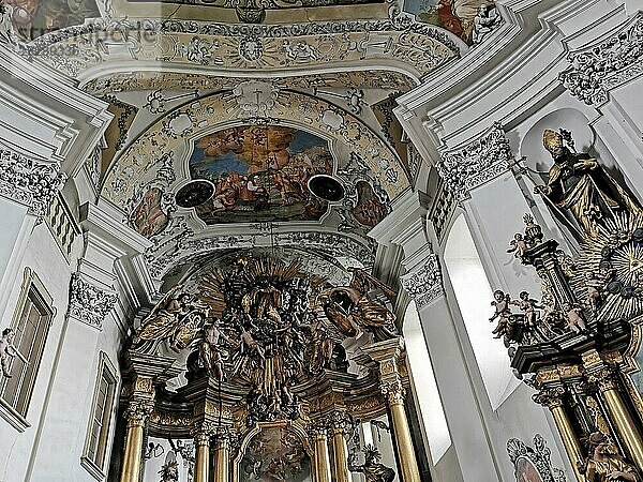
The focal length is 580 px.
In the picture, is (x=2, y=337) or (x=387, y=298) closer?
(x=2, y=337)

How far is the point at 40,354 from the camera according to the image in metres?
7.19

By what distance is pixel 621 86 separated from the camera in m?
6.03

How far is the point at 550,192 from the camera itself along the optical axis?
603 centimetres

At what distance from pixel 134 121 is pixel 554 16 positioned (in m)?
6.53

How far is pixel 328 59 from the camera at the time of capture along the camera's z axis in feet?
30.2

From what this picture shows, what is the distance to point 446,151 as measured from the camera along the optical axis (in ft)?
25.2

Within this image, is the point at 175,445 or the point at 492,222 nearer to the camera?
the point at 492,222

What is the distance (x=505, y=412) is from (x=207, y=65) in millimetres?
6582

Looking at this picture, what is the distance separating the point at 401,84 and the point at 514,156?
2.84 metres

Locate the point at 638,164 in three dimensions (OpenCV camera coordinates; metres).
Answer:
(3.06, -0.74, 5.64)

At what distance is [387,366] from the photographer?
10.3 metres

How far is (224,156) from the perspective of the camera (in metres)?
10.8

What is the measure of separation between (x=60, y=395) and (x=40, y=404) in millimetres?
375

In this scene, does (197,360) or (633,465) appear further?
(197,360)

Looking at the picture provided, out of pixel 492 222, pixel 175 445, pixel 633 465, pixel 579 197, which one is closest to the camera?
pixel 633 465

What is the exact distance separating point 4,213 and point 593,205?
6.31 m

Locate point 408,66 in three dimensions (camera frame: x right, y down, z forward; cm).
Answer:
(133, -265, 886)

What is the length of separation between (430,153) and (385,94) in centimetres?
176

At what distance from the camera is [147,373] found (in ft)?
33.6

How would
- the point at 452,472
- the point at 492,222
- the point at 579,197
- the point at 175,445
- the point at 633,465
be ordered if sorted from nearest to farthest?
1. the point at 633,465
2. the point at 579,197
3. the point at 492,222
4. the point at 452,472
5. the point at 175,445

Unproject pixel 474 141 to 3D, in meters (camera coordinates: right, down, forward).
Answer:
(1.96, -1.27, 7.46)

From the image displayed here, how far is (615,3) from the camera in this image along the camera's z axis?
641 cm
